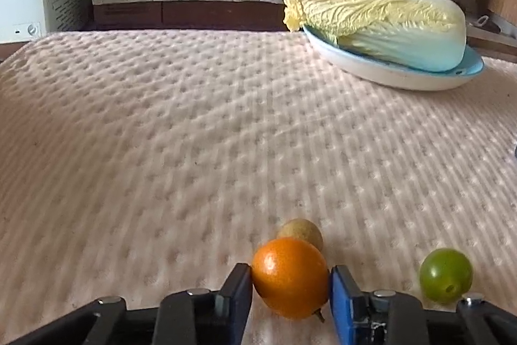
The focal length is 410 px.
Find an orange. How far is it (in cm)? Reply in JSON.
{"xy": [290, 285], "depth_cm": 13.9}
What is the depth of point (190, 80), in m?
0.34
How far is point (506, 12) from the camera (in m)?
2.74
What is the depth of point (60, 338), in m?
0.08
